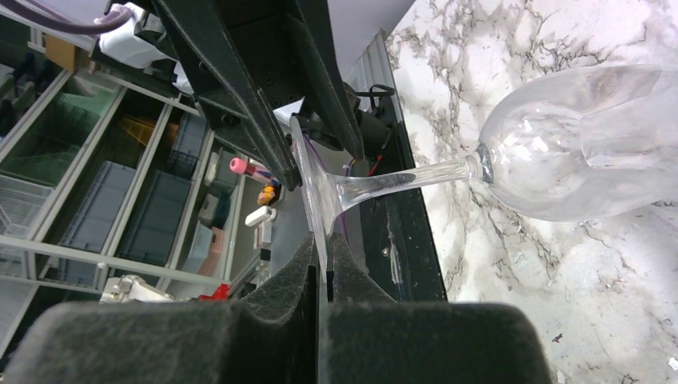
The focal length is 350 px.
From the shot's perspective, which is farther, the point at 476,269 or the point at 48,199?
the point at 48,199

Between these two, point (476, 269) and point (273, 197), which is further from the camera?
point (273, 197)

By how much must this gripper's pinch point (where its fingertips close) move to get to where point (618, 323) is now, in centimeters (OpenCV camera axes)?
(19.0, 6.7, 7.9)

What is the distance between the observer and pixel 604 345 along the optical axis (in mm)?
231

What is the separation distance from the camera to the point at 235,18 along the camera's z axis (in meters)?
0.166

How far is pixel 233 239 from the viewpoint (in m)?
2.261

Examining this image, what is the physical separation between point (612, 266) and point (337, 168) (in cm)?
48.5

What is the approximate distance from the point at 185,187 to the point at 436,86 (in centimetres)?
211.4

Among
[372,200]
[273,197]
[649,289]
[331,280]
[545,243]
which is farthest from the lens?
[273,197]

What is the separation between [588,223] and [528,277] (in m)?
0.063

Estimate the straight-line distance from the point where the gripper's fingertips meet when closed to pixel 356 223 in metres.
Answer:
0.410

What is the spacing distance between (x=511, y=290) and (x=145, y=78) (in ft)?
1.673

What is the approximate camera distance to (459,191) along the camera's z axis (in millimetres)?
388

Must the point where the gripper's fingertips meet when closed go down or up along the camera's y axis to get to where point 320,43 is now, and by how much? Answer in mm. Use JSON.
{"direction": "up", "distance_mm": 86}

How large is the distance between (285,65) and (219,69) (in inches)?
2.24

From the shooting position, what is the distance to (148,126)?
2.466 metres

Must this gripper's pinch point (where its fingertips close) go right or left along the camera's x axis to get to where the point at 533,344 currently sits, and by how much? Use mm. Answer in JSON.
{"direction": "right", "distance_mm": 23}

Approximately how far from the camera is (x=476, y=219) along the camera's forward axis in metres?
0.356

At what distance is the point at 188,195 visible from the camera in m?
2.231

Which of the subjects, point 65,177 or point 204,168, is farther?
point 204,168

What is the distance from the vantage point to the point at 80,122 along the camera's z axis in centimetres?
218.8

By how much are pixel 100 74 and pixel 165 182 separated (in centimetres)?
90.3

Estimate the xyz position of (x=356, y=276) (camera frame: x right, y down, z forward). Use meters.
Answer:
(0.004, 0.022, 0.093)

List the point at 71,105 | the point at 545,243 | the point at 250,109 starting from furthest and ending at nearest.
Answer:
1. the point at 71,105
2. the point at 545,243
3. the point at 250,109

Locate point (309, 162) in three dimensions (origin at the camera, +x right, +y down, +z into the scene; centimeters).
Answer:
(-1.3, -1.4, 15.0)

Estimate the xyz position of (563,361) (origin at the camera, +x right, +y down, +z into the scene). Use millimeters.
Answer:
(161, 121, 249)

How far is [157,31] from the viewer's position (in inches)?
11.44
